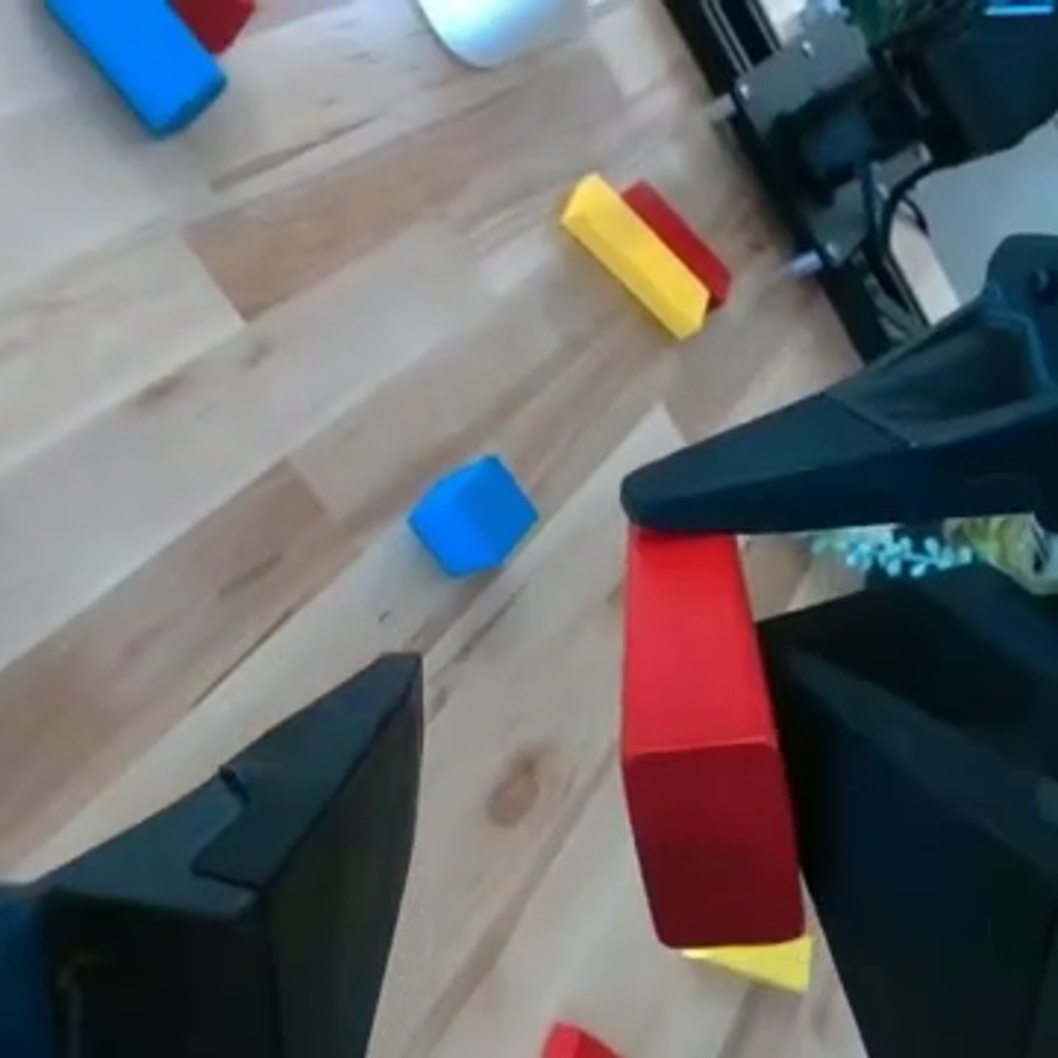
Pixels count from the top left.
the red block at (703, 765) measured width	1.4 cm
the red block at (703, 765) distance to camera	8.8 cm
